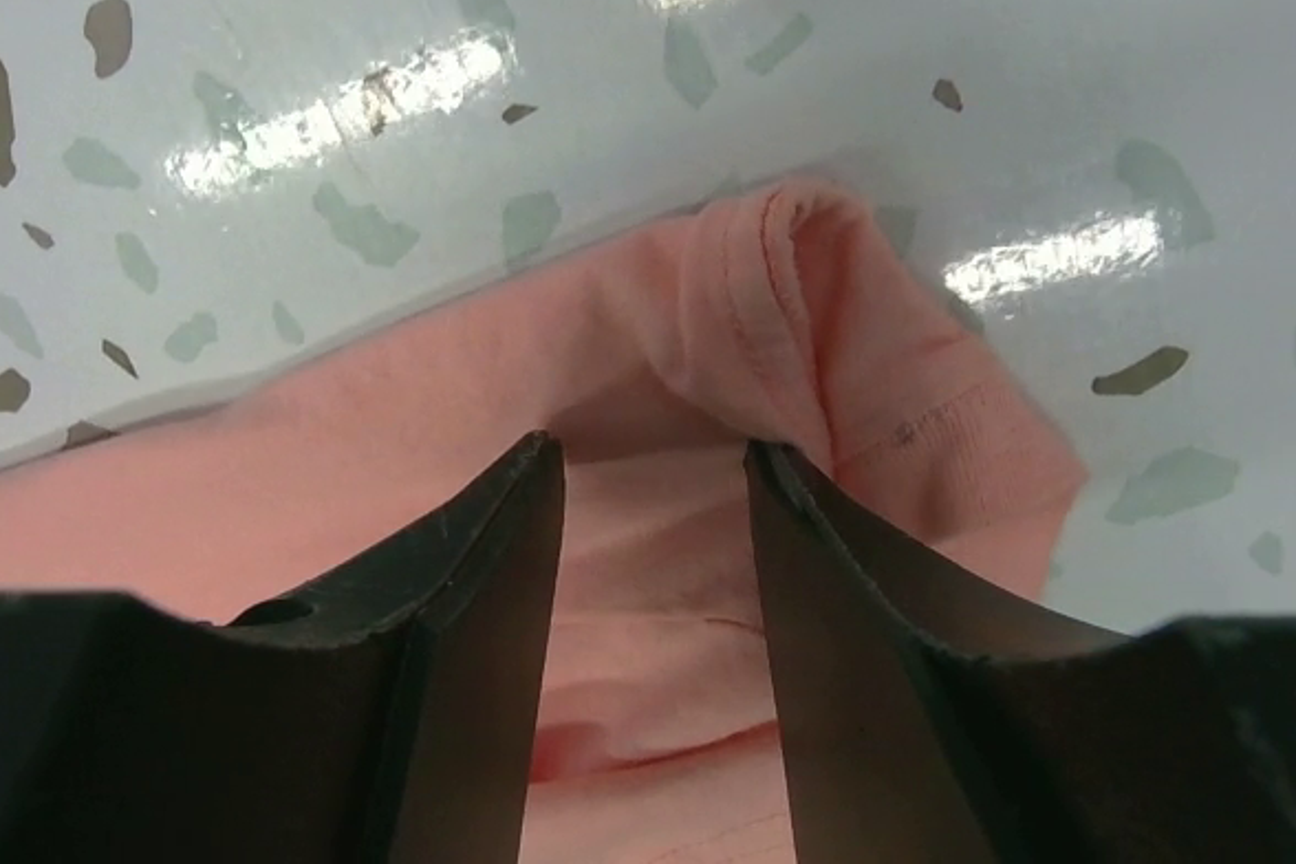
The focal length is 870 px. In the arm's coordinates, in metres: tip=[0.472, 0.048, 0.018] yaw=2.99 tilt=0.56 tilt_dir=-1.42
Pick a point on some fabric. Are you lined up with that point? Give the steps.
Fabric: at (763, 314)
Where the gripper would land: (655, 447)
Error right in the picture ≈ 0.018 m
Error up in the picture ≈ 0.027 m
Picture right, in the arm's axes = (cos(yaw), sin(yaw)) = (cos(2.99), sin(2.99)) = (-0.989, 0.151)
Picture up, in the arm's axes = (-sin(yaw), cos(yaw)) = (-0.151, -0.989)
Move = error right · picture right + error up · picture up = 0.018 · (-0.989, 0.151) + 0.027 · (-0.151, -0.989) = (-0.022, -0.024) m
Target = tip + move = (0.472, 0.048) + (-0.022, -0.024) = (0.450, 0.024) m
Length of the move = √((-0.022)² + (-0.024)²) = 0.033 m
Lined up (within 0.02 m)? 0.033 ≥ 0.02, so no
